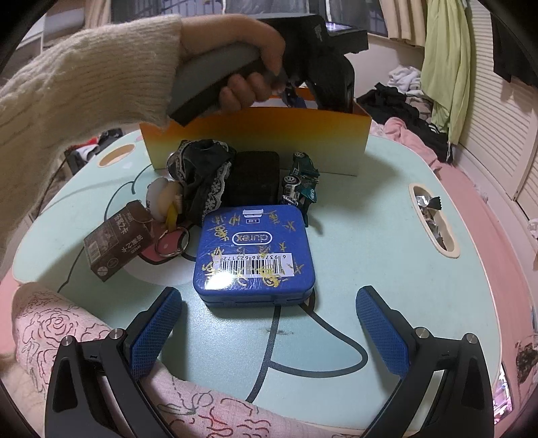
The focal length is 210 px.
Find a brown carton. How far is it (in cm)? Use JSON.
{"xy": [124, 235], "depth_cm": 12.4}
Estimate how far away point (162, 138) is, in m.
0.191
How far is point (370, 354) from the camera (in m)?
0.087
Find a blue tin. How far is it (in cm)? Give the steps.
Location: (253, 259)
Opposite edges: (196, 257), (310, 254)
Size in the image = sqrt((310 - 196)**2 + (257 - 254)**2) = 114 px
True size ~ 6.4 cm
Depth = focal length * true size / size in the image = 210 * 6.4 / 114 = 11.8 cm
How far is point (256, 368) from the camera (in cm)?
8.7
